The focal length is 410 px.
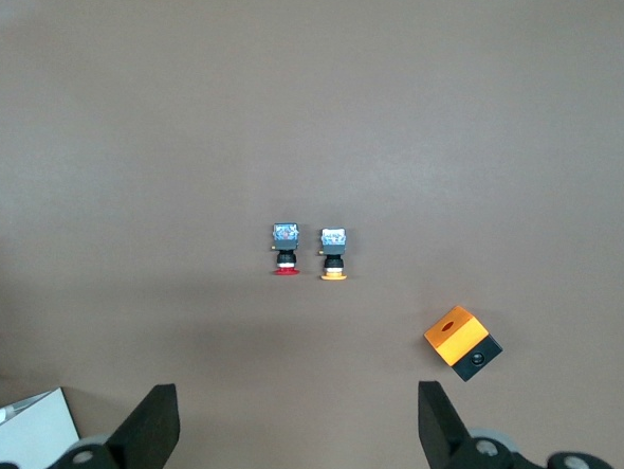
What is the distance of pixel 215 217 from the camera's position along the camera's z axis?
0.642 meters

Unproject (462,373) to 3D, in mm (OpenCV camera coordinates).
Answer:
(213, 195, 565)

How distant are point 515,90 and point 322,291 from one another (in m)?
0.427

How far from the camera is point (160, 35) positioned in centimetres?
62.7

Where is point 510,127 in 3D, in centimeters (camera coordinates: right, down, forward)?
(30.3, -16.3, 61.5)

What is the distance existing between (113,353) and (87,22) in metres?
0.510

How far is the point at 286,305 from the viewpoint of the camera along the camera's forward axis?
0.644 meters

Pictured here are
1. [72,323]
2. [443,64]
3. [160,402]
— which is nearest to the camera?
[160,402]

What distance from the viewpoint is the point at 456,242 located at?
62.9 centimetres

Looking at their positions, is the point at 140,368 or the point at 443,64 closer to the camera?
the point at 443,64

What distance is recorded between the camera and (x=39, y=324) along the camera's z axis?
0.658 metres

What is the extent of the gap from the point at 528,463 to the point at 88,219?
684mm

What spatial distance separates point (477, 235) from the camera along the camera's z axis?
627 millimetres

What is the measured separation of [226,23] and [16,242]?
18.60 inches

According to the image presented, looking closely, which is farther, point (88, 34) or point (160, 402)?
point (88, 34)

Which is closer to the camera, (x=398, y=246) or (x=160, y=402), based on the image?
(x=160, y=402)

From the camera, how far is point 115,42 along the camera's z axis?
0.630 metres

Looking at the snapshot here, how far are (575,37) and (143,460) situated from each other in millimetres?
752

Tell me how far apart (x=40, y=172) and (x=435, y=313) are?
654 mm

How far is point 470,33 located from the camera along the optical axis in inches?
23.98

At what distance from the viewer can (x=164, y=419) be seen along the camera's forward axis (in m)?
0.141

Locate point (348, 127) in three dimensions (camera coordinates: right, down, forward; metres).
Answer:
(0.056, -0.163, 0.625)

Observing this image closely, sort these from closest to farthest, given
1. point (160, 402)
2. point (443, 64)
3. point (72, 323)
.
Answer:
point (160, 402), point (443, 64), point (72, 323)
